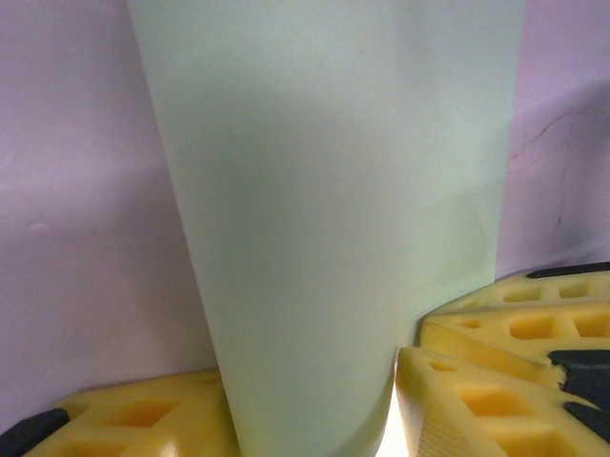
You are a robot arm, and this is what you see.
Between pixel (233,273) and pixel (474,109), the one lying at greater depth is pixel (474,109).
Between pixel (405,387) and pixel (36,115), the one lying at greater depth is pixel (405,387).
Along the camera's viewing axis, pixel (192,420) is 3 inches out.
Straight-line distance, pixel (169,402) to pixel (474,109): 3 inches.
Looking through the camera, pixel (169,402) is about 3 inches away.
